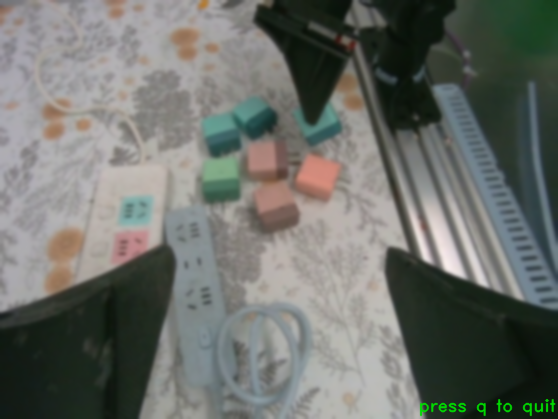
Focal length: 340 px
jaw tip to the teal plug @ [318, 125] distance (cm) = 27.3
